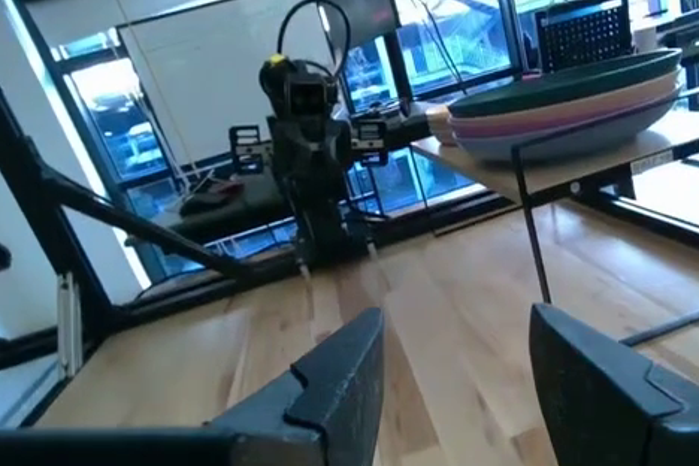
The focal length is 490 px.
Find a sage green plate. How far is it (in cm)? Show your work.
Position in the image: (598, 78)
Edges: (451, 114), (681, 57)
Span in pixels = √((681 − 451)² + (114 − 57)²) = 237 px
Physical span ≈ 17.1 cm
Depth = focal length × physical span ÷ span in pixels = 490 × 17.1 ÷ 237 = 35.4 cm
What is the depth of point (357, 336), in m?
0.085
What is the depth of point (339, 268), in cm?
72.8
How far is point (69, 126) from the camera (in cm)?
219.1
